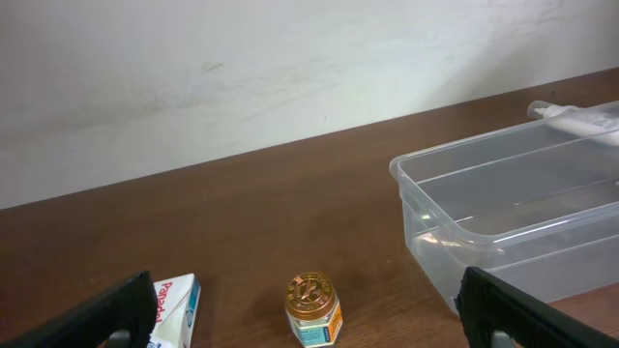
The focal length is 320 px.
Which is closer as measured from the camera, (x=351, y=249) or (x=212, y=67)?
(x=351, y=249)

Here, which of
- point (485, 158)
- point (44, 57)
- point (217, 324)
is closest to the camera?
point (217, 324)

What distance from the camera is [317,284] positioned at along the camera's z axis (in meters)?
0.244

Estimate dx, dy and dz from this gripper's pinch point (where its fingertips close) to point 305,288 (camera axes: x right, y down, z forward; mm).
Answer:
(-4, 55, 150)

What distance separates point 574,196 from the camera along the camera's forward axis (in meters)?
0.352

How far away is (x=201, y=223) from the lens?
0.438 meters

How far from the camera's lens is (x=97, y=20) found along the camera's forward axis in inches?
19.17

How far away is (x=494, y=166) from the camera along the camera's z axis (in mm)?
322

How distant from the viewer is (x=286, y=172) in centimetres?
52.6

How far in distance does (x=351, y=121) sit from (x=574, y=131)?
0.376 m

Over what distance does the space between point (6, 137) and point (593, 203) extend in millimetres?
864

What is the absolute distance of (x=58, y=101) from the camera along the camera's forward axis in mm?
527

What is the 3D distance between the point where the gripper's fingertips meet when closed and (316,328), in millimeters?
166

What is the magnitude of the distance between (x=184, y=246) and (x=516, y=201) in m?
0.403

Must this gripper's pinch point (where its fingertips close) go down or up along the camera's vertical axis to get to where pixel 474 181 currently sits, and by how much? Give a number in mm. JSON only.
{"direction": "up", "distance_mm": 27}

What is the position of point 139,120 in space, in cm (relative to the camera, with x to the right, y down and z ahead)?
(-31.0, -9.9, 56.5)

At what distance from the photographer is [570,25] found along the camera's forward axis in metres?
0.633

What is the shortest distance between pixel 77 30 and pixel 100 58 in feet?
0.154

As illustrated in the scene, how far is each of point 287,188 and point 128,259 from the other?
23.1 cm

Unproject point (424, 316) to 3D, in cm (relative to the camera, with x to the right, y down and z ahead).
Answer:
(9.5, 11.9, 26.3)

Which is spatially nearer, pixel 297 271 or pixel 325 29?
pixel 297 271

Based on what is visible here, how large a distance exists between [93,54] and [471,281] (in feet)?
2.039

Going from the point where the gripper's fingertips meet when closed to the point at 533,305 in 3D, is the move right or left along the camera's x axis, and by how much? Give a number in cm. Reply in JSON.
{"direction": "right", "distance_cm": 5.0}

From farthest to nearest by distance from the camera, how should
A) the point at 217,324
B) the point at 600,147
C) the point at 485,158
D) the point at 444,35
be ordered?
the point at 444,35 > the point at 600,147 > the point at 485,158 > the point at 217,324

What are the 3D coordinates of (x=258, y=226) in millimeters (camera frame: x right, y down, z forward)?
(-68, 67, 409)

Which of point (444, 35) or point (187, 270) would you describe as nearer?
point (187, 270)

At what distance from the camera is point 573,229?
0.661ft
